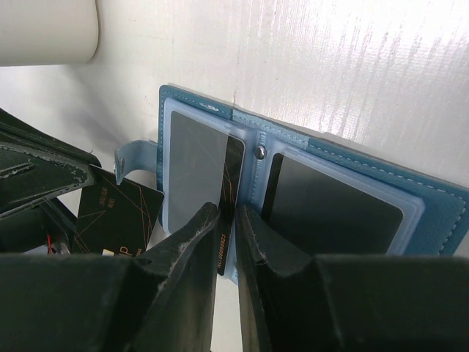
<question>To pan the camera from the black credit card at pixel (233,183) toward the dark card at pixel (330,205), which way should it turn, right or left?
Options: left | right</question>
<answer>right</answer>
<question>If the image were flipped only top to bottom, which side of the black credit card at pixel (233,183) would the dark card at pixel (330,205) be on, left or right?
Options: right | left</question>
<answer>right</answer>
